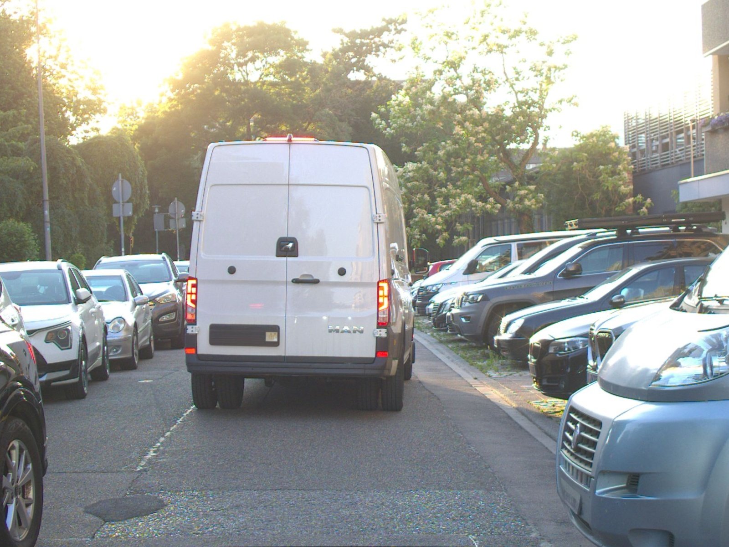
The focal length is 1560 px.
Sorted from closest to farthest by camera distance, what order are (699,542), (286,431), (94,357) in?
(699,542)
(286,431)
(94,357)

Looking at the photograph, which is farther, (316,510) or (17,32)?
(17,32)

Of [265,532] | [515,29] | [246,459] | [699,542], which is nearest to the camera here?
[699,542]

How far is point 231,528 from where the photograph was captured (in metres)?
8.95

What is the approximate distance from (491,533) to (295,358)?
5.56m

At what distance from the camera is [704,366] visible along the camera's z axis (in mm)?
6548

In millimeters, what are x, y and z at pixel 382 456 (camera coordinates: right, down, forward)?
(139, 1383, 11870)

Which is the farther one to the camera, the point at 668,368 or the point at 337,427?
the point at 337,427

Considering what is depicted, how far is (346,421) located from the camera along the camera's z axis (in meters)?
14.4

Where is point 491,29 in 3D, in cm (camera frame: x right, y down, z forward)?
(550, -1048, 6765)

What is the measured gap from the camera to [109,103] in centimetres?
7562

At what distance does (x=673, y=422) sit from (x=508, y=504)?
3496mm

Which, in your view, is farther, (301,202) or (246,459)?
(301,202)

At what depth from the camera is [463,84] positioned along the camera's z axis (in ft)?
220

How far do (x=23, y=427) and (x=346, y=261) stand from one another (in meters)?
6.86

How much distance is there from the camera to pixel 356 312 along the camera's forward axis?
14.1 meters

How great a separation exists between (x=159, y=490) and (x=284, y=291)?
4.21 meters

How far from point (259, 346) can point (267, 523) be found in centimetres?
520

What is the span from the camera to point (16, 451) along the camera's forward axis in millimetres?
7530

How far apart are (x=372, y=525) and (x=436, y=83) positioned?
6168 cm

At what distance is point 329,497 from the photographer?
10.1m

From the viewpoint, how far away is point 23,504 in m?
7.57

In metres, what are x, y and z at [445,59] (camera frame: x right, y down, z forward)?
(3.56, -9.38, 68.80)
